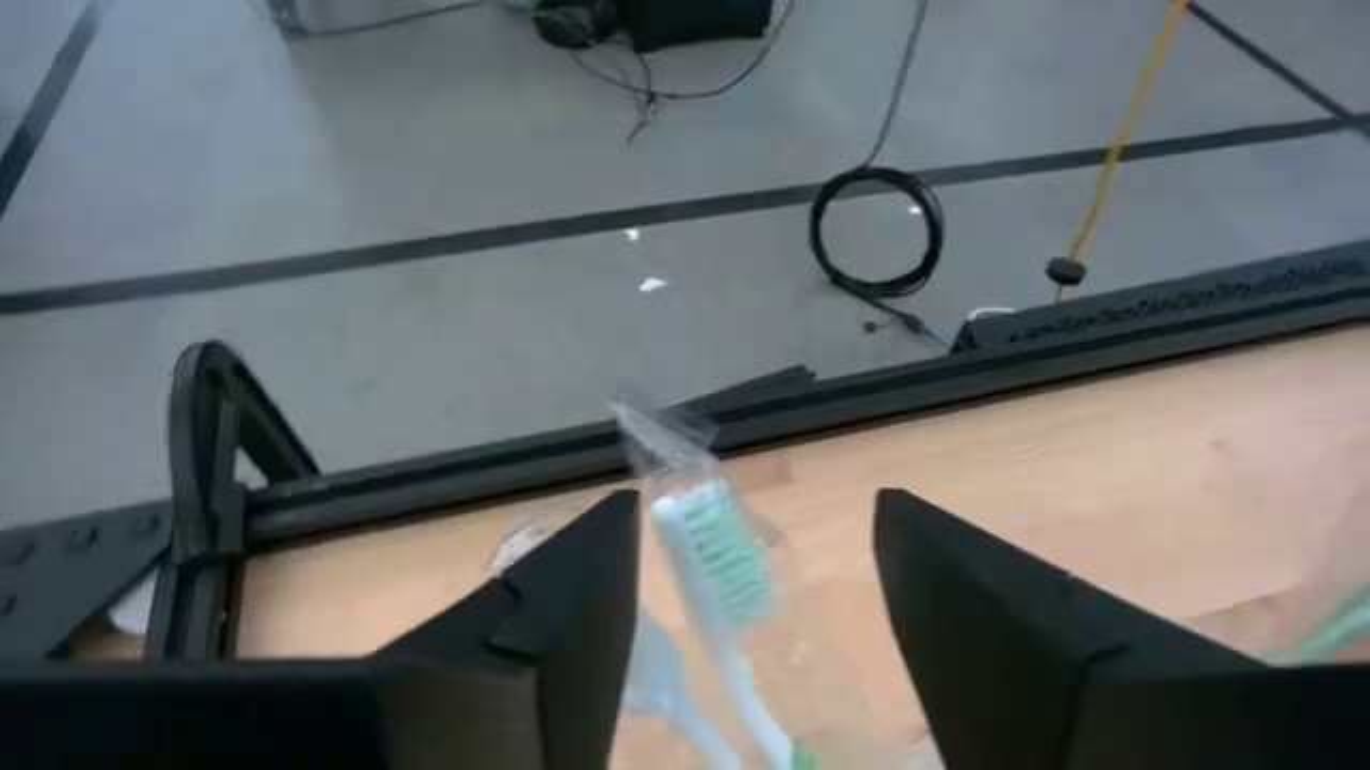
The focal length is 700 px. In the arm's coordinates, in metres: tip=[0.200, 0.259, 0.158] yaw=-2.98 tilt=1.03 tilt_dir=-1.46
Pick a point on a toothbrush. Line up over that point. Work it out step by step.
Toothbrush: pixel (658, 696)
Spot straight below the gripper: (685, 745)
Offset right in the image ~ -0.010 m
Offset up in the image ~ 0.016 m
Image right, in the arm's axes = (cos(yaw), sin(yaw)) = (cos(-2.98), sin(-2.98)) = (-0.987, -0.161)
Image up, in the arm's axes = (-sin(yaw), cos(yaw)) = (0.161, -0.987)
Move = offset right * image right + offset up * image up = -0.010 * (-0.987, -0.161) + 0.016 * (0.161, -0.987) = (0.012, -0.014) m
Goal = tip + move = (0.200, 0.259) + (0.012, -0.014) = (0.212, 0.245) m
Distance to move = sqrt(0.012**2 + (-0.014)**2) = 0.018 m
Lined up before the move (within 0.02 m)? 0.018 < 0.02, so yes
